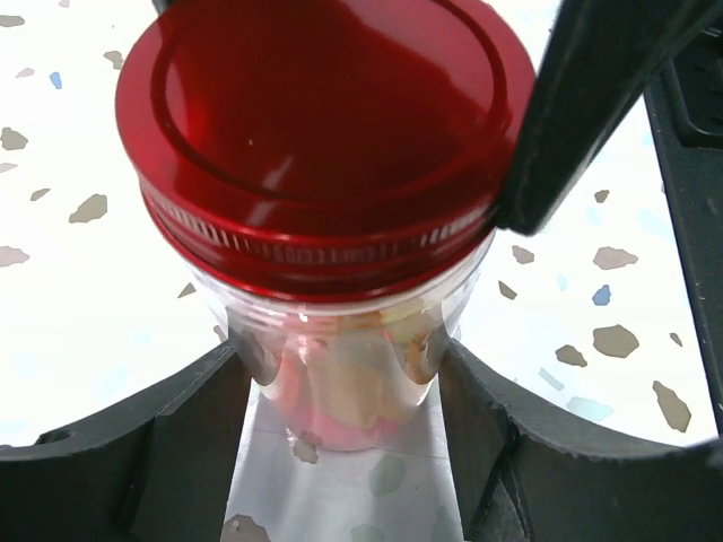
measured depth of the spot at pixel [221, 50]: 7 cm.
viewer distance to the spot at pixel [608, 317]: 19 cm.
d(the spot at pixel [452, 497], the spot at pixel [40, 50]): 33 cm.
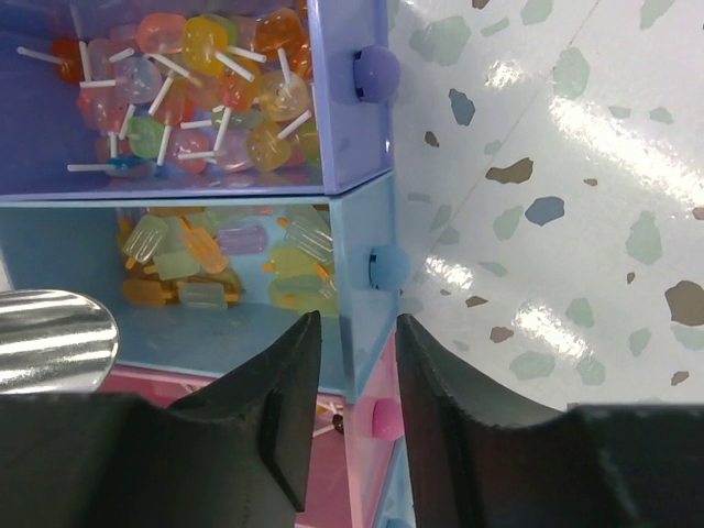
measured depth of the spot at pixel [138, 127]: 22 cm.
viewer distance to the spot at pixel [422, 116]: 19 cm.
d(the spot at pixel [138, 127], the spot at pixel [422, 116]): 14 cm.
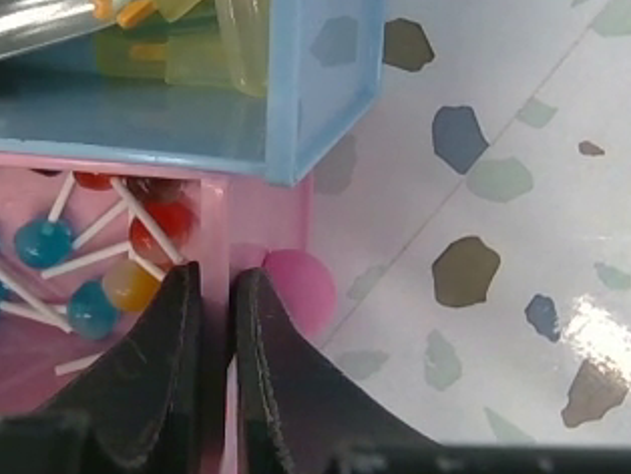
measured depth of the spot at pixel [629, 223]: 18 cm.
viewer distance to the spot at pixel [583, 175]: 18 cm.
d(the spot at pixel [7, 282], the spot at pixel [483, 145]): 13 cm.
